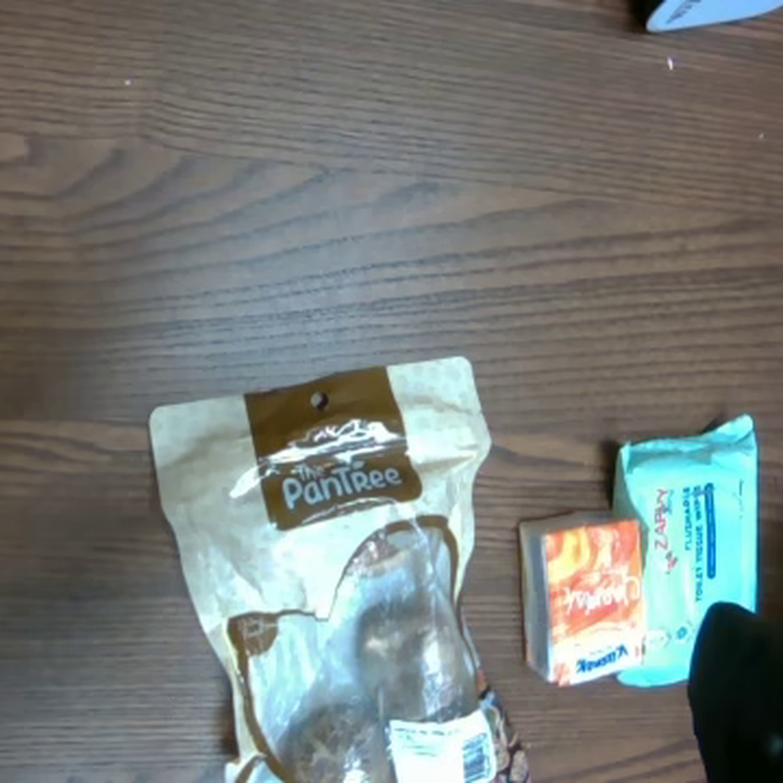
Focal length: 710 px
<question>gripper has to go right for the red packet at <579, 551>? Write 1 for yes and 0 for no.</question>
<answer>1</answer>
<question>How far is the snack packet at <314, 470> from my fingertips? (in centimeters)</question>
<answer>approx. 21.4 cm</answer>
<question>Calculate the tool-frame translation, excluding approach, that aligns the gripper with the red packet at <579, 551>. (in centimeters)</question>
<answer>right by 13.0 cm, down by 14.2 cm</answer>
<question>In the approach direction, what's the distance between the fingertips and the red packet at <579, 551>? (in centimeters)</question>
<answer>approx. 19.6 cm</answer>
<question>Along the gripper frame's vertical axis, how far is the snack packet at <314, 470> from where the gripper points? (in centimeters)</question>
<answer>down by 9.5 cm</answer>
